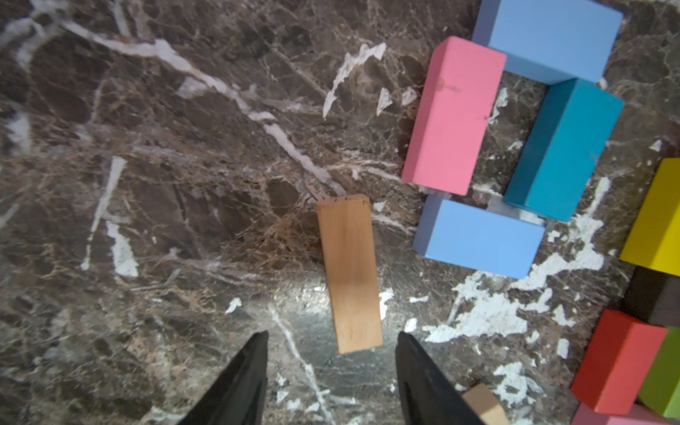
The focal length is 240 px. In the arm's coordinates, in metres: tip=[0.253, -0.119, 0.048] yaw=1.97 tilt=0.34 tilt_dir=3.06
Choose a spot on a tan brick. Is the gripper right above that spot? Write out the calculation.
Tan brick: at (349, 272)
Going straight down, the gripper lands at: (321, 296)
Offset right in the image ~ 0.012 m
Offset up in the image ~ 0.020 m
Image right, in the arm's axes = (cos(yaw), sin(yaw)) = (cos(1.97), sin(1.97)) = (-0.389, 0.921)
Image up, in the arm's axes = (-sin(yaw), cos(yaw)) = (-0.921, -0.389)
Move = offset right * image right + offset up * image up = 0.012 * (-0.389, 0.921) + 0.020 * (-0.921, -0.389) = (-0.023, 0.003) m
New position = tip + move = (0.253, -0.119) + (-0.023, 0.003) = (0.230, -0.116) m
Length of the move = sqrt((-0.023)**2 + 0.003**2) = 0.023 m
Lined up (within 0.02 m)? 0.023 >= 0.02, so no
